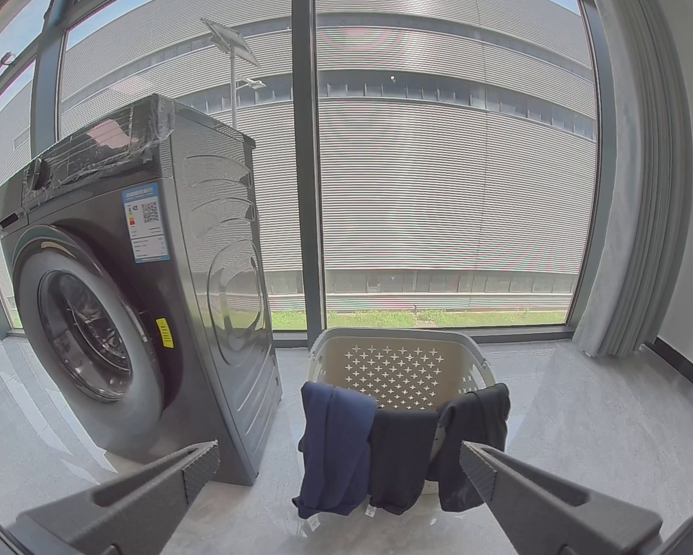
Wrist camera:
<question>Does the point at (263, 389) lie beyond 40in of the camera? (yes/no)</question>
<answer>no</answer>
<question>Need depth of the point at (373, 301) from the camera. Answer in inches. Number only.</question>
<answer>47.8</answer>
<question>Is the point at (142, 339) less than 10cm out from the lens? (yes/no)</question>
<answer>no</answer>
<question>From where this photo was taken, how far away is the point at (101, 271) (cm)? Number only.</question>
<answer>28.3</answer>
